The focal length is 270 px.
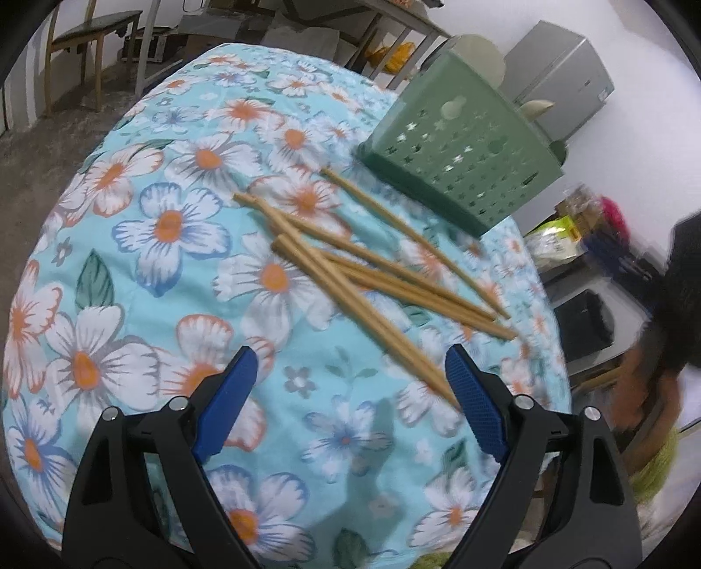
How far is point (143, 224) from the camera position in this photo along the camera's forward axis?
108 mm

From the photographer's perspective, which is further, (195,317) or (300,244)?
(300,244)

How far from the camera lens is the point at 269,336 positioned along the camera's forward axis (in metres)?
0.123

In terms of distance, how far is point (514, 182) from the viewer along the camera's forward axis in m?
0.234

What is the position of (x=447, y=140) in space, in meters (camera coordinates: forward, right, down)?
(0.209, 0.086, -0.125)

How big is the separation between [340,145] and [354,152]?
0.085 ft

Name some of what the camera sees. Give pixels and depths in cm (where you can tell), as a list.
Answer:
- black bin (587, 320)
- floral tablecloth (166, 227): 11.5 cm
- green perforated utensil holder (460, 157): 22.2 cm

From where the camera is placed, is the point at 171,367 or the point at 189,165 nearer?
the point at 171,367

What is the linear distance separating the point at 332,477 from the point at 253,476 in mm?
38

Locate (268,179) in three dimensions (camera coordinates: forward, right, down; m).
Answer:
(0.165, -0.056, -0.066)

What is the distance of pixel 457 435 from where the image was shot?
0.147 m

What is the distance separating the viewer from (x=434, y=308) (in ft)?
0.624

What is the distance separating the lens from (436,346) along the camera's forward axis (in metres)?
0.173

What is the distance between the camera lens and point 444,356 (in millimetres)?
173

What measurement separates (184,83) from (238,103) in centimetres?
9.3

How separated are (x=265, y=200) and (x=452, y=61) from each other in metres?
0.177

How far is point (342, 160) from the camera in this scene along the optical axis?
0.206 meters

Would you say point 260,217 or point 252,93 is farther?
point 252,93
